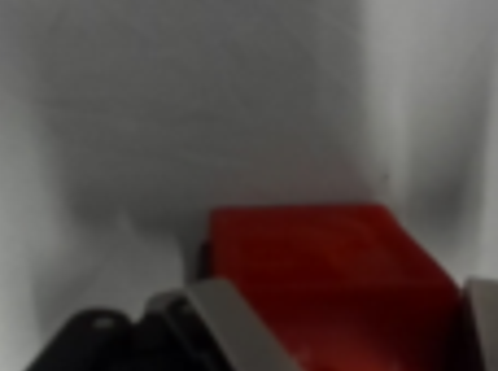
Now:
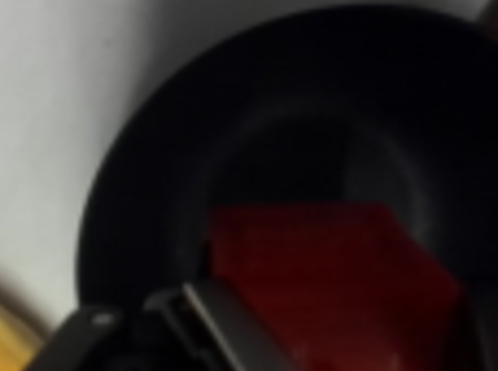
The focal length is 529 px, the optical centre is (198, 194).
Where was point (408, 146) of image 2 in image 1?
out of view
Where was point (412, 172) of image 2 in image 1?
out of view
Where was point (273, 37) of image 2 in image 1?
out of view
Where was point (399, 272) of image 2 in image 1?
on the gripper
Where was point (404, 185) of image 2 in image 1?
out of view
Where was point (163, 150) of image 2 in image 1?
out of view
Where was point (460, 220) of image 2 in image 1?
out of view
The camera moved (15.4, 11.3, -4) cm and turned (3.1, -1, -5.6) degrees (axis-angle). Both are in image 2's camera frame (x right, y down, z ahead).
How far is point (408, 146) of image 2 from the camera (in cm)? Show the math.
Same point in image 1: out of view, so can't triangulate
Depth by eye ≈ 21.3 cm
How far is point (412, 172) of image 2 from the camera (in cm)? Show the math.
Same point in image 1: out of view, so can't triangulate
Depth by eye ≈ 21.7 cm
